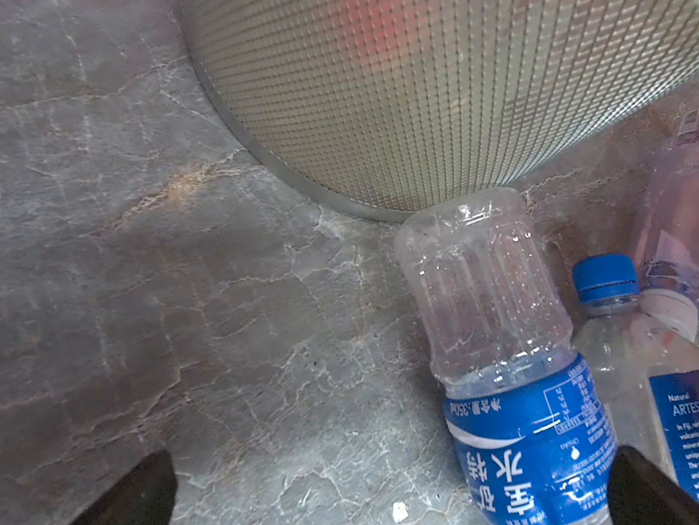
Input: To nest the white cap @ (667, 305) onto the blue-labelled bottle @ (523, 412), which horizontal direction must the white cap @ (667, 305) move as the camera sees it: left or right?
Output: Left.
Input: In a per-half count of items, which half's total, right or left, does the blue-labelled bottle @ (523, 412) add to?
Output: Right.
Input: Suppose the picture is drawn on a screen starting at its top row. Which shows up first, the white cap @ (667, 305) or the blue-labelled bottle @ (523, 412)?
Output: The white cap.
Input: Would the white cap @ (667, 305) survive a crop that discards the right half of the image?
Output: No.
